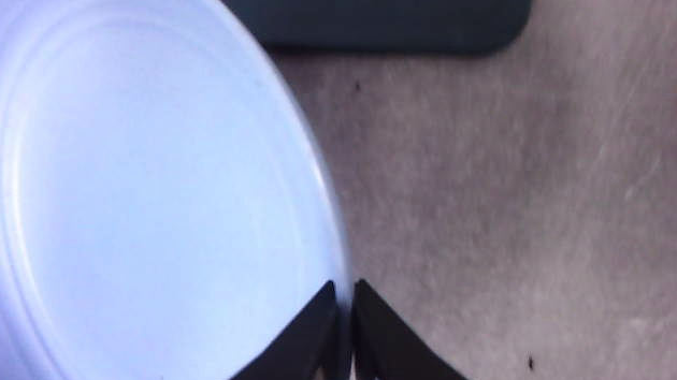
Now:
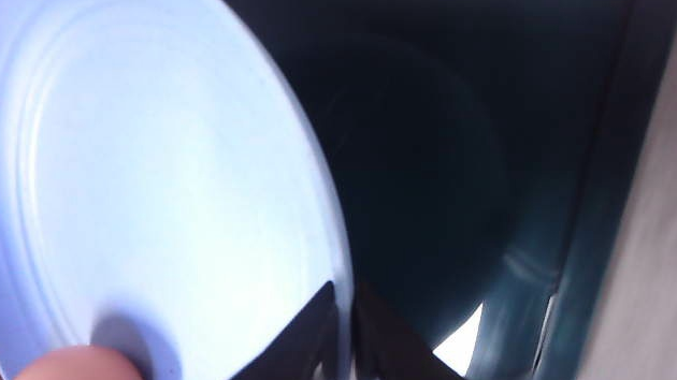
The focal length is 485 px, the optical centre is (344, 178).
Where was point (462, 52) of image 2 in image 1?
out of view
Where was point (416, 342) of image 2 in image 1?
on the gripper
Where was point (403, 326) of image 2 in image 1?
on the gripper
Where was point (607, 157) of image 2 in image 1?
out of view
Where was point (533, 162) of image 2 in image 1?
out of view
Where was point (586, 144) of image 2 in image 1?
out of view
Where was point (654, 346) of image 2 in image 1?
out of view
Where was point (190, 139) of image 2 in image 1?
out of view
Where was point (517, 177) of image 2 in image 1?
out of view
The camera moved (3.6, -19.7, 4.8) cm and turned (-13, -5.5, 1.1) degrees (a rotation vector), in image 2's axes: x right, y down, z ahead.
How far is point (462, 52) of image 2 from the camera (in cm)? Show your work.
In image 1: out of view, so can't triangulate
Depth: about 16.7 cm
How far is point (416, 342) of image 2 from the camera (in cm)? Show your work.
In image 1: it moves with the camera, so can't triangulate
Depth: about 8.9 cm
